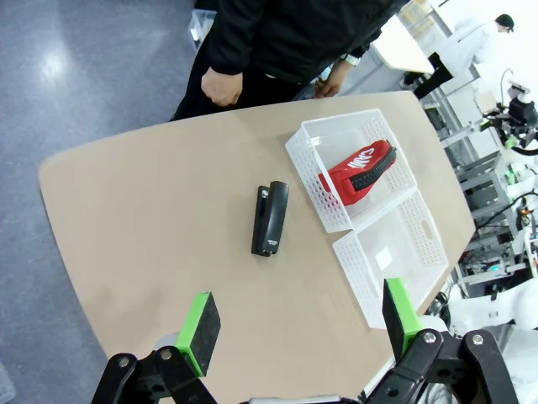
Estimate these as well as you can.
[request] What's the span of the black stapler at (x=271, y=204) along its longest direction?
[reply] 4.6 inches
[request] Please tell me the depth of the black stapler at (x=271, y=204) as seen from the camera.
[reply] 18.4 inches
